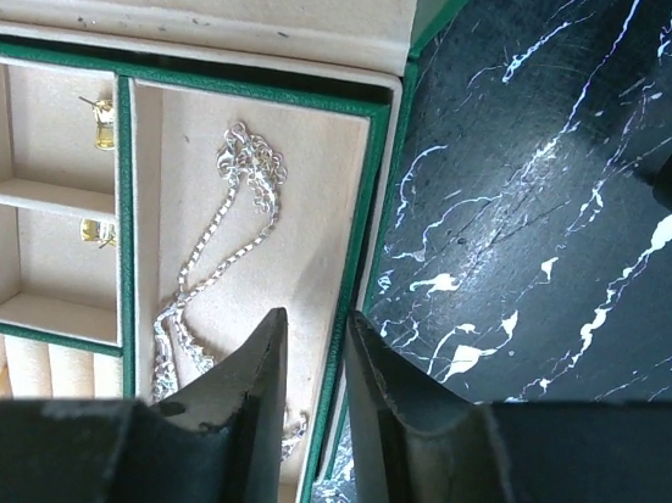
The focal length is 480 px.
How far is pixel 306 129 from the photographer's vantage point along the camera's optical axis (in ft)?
0.44

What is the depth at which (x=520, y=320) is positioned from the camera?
0.23 metres

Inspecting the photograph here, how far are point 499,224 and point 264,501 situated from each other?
152 mm

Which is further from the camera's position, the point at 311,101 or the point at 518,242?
the point at 518,242

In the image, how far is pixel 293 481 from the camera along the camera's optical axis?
0.18 metres

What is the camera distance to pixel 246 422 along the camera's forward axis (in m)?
0.08

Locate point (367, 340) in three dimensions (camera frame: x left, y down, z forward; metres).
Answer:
(-0.007, 0.021, 0.113)

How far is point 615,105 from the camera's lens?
18.1cm

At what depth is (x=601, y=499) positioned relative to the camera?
0.03 m

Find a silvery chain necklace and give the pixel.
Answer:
[225, 234]

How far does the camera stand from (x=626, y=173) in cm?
19.4

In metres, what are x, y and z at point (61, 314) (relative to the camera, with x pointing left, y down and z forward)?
(0.093, 0.022, 0.158)

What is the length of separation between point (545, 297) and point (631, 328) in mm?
47

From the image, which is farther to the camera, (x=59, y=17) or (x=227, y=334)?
(x=227, y=334)

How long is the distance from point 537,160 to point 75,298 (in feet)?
0.60

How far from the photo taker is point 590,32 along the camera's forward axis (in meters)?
0.17

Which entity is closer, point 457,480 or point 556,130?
point 457,480

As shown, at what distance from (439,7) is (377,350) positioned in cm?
7.1
